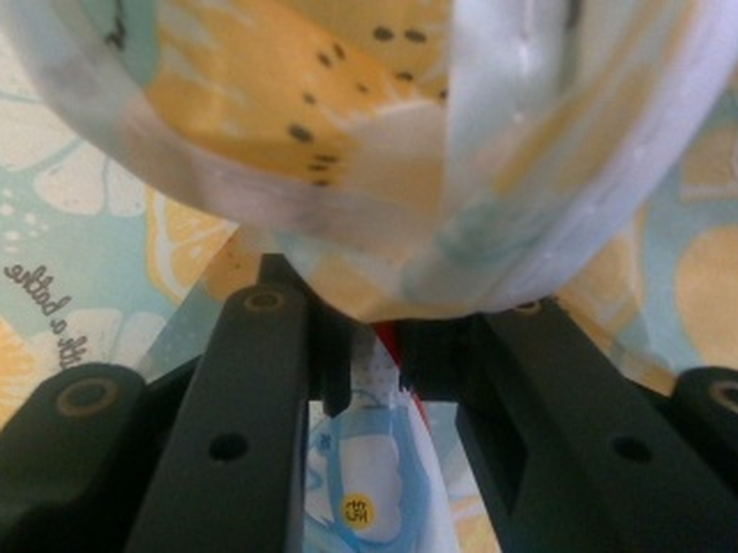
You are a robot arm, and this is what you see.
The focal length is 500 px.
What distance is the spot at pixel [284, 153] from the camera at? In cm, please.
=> 7.4 centimeters.
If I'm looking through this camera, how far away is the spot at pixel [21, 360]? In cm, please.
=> 11.7 centimeters.
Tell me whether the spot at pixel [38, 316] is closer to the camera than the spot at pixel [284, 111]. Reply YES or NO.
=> NO.
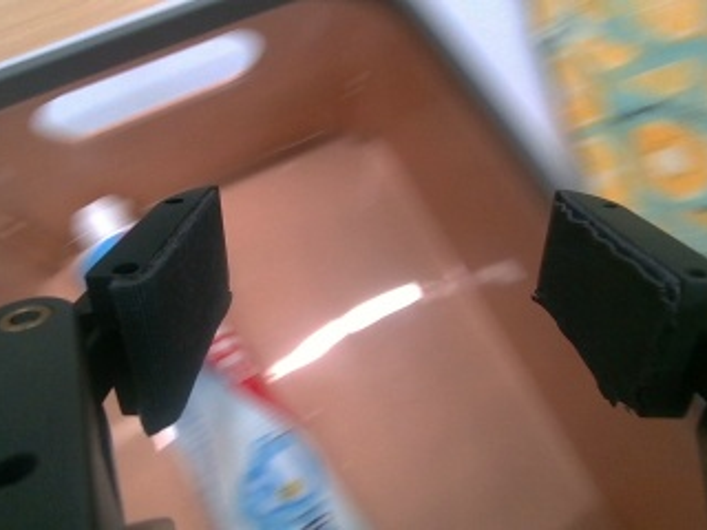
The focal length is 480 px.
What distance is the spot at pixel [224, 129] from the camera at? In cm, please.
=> 21.2 centimeters.
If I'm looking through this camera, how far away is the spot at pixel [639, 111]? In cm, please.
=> 24.4 centimeters.
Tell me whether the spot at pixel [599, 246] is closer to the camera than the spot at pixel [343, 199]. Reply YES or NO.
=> YES.
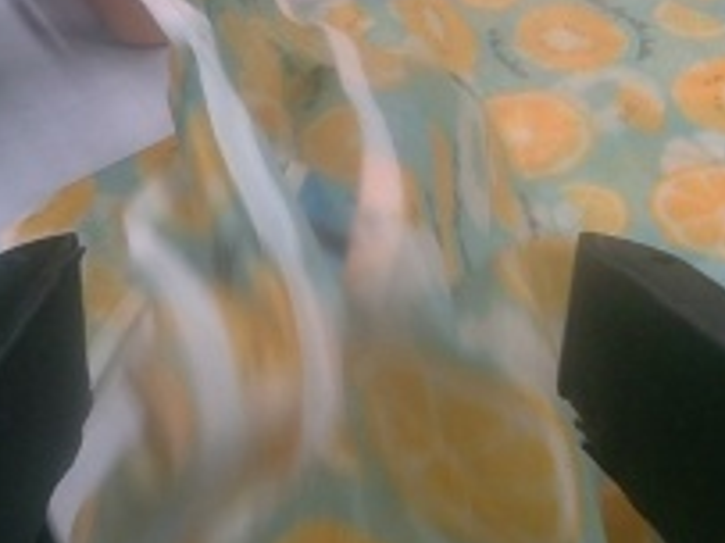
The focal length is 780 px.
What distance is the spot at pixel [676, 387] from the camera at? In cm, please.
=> 8.5 centimeters.
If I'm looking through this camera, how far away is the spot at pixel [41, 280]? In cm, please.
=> 8.1 centimeters.
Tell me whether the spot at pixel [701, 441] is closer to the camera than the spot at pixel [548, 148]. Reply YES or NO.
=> YES.
